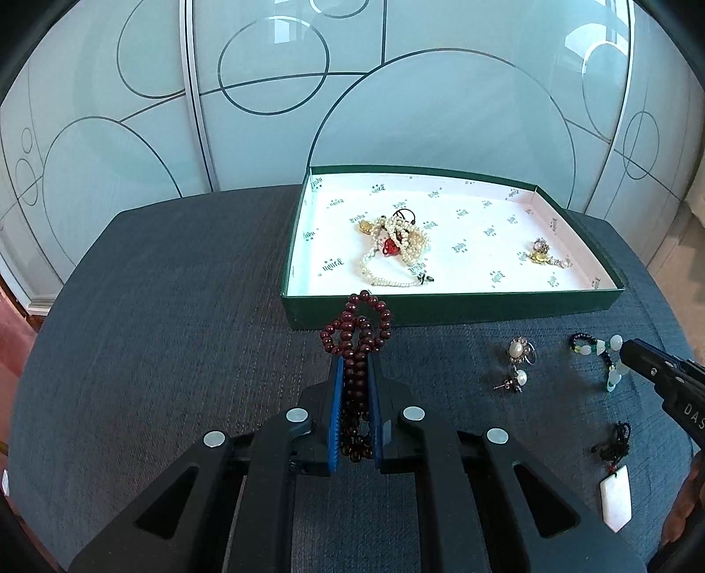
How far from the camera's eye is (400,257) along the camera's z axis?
0.24m

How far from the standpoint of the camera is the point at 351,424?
105 millimetres

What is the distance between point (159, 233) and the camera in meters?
0.27

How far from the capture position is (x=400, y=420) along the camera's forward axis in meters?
0.07

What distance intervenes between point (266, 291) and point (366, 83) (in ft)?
0.95

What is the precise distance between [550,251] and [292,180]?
14.50 inches

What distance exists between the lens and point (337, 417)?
0.08m

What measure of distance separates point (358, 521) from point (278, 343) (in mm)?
125

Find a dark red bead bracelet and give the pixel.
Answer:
[359, 329]

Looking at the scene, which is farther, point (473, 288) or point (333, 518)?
point (473, 288)

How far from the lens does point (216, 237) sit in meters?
0.26

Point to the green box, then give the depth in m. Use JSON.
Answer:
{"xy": [454, 306], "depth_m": 0.172}

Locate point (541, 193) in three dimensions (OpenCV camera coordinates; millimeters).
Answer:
(272, -148, 305)

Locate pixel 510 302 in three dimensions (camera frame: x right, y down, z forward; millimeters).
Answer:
(112, 6, 172)

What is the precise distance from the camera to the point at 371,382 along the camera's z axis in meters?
0.10

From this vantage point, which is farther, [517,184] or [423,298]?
[517,184]

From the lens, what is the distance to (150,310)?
0.627ft

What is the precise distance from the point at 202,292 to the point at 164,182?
30.1 cm

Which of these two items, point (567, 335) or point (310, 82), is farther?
point (310, 82)
